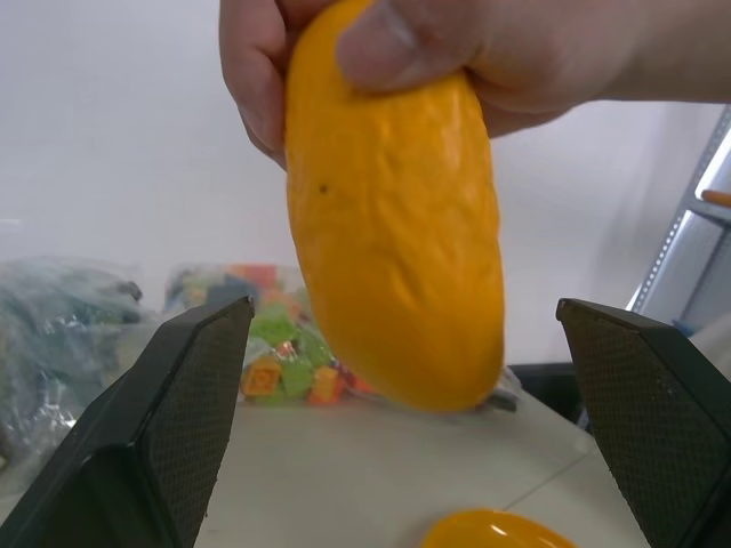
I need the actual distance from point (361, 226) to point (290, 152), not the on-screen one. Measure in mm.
36
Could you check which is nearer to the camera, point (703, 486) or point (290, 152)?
point (703, 486)
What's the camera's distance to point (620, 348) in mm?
80
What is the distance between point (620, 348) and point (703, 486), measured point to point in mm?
25
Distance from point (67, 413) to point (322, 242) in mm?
325
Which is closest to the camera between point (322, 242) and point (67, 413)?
point (322, 242)
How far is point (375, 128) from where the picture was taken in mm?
93
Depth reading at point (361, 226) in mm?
90
